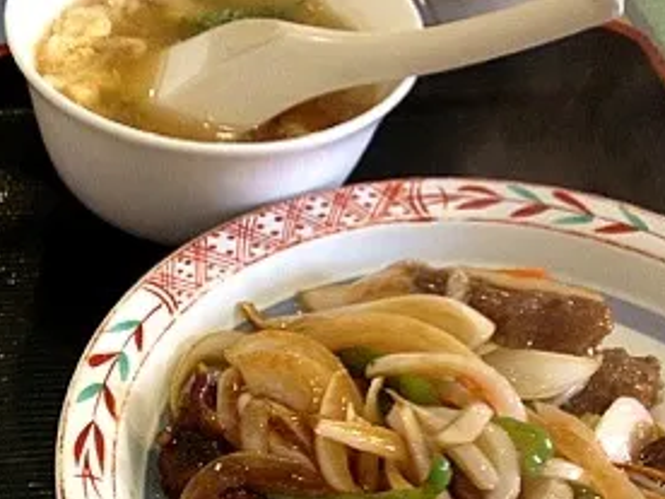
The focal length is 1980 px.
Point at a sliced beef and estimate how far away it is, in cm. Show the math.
Position in the image: (526, 307)
Endpoints: (410, 273), (610, 333)
Size in pixels = sqrt((610 - 410)**2 + (333 - 273)**2) = 209 px
Real size ~ 5.4 cm
Depth = focal length * real size / size in pixels = 1980 * 5.4 / 209 = 51.2 cm
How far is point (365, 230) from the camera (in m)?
0.540
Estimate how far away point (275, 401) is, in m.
0.491
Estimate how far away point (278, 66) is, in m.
0.542
